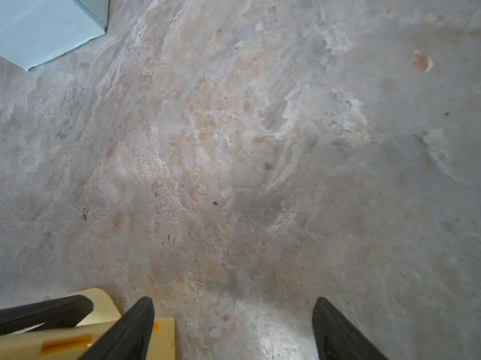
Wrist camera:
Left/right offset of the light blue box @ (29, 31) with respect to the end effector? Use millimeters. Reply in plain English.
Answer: Compared with the fingertips, the light blue box @ (29, 31) sits off to the side by 195 mm left.
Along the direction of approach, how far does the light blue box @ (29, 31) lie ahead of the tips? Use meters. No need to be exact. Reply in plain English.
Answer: Projected onto the approach axis, the distance from the fingertips to the light blue box @ (29, 31) comes to 0.19 m.
